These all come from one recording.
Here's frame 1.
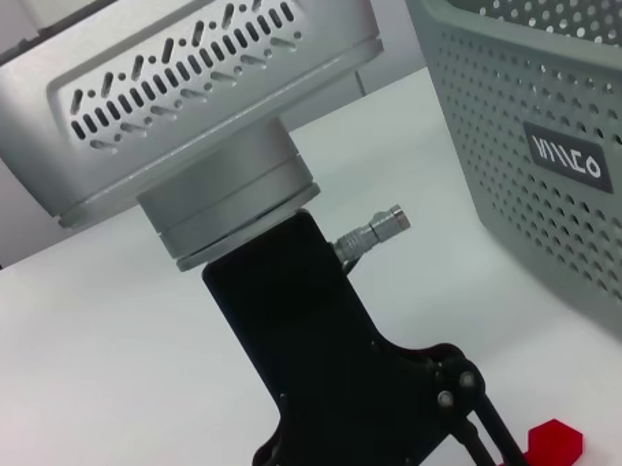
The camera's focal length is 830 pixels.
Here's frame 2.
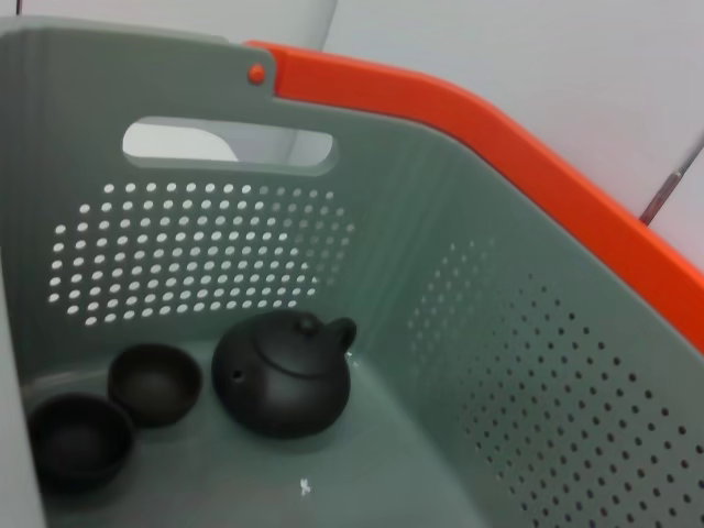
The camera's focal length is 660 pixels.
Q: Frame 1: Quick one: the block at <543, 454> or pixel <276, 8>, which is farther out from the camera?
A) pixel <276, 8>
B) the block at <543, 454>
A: B
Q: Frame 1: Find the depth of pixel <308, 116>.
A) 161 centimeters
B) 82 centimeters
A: B
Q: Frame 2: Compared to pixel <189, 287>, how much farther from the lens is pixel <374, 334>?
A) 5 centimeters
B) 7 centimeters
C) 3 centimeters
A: B
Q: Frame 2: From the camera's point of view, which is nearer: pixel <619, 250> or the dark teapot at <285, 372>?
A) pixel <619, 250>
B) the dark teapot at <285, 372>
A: A
